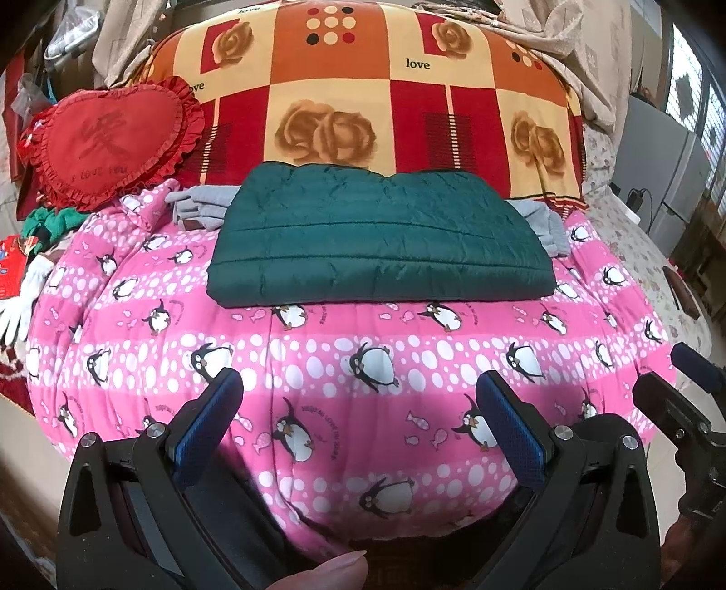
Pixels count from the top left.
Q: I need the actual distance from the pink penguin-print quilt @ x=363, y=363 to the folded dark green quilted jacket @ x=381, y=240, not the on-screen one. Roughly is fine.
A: around 139 mm
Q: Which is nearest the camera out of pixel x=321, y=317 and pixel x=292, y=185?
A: pixel x=321, y=317
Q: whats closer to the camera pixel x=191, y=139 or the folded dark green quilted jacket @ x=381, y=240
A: the folded dark green quilted jacket @ x=381, y=240
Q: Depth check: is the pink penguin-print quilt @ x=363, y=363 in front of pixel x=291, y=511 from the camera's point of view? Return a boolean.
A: false
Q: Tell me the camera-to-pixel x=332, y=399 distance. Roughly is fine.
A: around 244 mm
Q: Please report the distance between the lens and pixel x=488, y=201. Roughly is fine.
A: around 405 mm
